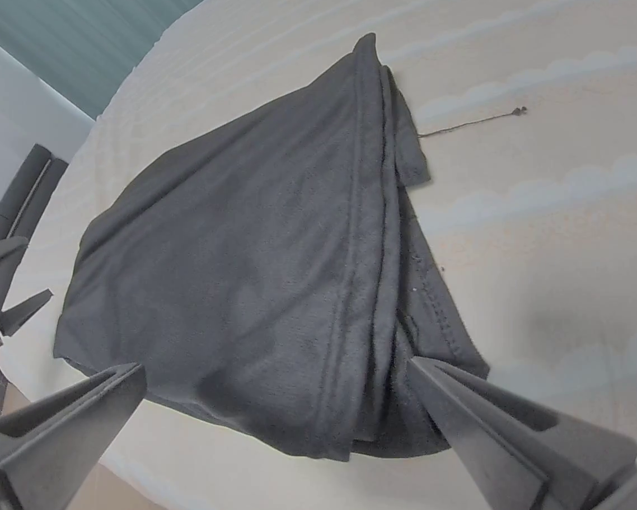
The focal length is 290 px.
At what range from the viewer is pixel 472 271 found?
4.70 inches

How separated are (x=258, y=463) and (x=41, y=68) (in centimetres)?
260.4

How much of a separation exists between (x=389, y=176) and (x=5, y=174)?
264.2cm

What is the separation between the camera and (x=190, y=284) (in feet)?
0.52

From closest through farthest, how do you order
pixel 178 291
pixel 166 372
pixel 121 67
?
pixel 166 372, pixel 178 291, pixel 121 67

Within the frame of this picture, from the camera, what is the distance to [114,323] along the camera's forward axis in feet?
0.58

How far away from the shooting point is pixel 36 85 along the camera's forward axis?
1.25 metres

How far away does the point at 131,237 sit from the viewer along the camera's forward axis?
209mm

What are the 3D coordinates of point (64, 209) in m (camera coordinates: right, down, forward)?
(-0.524, -0.084, 0.454)

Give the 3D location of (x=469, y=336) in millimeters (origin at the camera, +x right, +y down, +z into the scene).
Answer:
(60, 32, 109)

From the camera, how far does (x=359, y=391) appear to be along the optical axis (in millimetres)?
97

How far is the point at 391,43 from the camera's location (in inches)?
8.08

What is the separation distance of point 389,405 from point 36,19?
2434 mm

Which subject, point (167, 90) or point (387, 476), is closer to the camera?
point (387, 476)

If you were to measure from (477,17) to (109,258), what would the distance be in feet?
1.20

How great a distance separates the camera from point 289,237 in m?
0.14

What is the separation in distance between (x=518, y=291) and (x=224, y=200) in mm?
159

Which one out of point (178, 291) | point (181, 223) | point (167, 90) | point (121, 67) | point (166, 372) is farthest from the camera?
point (121, 67)

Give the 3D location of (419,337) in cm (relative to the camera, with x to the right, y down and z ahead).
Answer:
(4.0, 3.3, 11.3)

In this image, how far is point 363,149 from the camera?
14.1 centimetres

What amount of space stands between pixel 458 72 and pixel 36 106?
2537mm

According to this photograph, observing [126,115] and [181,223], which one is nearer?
[181,223]
